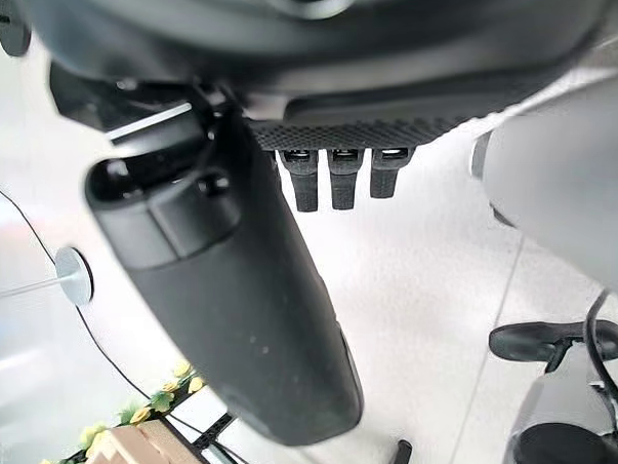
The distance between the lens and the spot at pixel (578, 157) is 15.9 centimeters.
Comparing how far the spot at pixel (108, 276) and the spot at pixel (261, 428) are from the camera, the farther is the spot at pixel (108, 276).
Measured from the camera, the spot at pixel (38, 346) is 138.1 centimeters away.
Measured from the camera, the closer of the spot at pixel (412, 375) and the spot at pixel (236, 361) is the spot at pixel (236, 361).
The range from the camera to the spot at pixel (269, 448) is 87.2 centimeters.
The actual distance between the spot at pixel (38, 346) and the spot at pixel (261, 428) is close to 184.6 centimeters.
